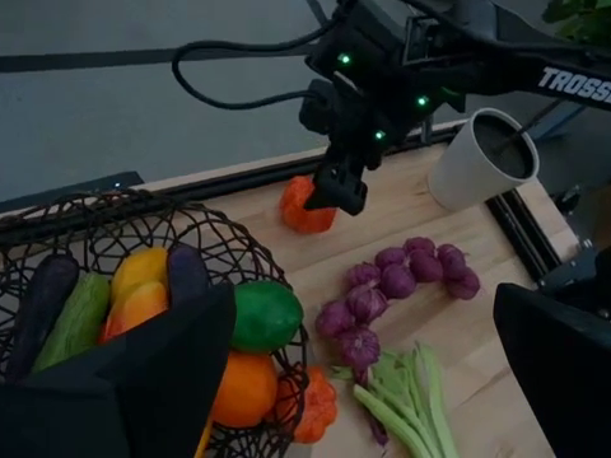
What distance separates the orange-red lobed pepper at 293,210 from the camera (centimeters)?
54.3 cm

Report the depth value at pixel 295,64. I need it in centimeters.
191.4 cm

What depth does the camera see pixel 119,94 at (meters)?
1.454 m

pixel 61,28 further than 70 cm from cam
Yes

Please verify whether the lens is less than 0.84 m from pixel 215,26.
No

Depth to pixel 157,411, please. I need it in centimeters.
6.9 cm

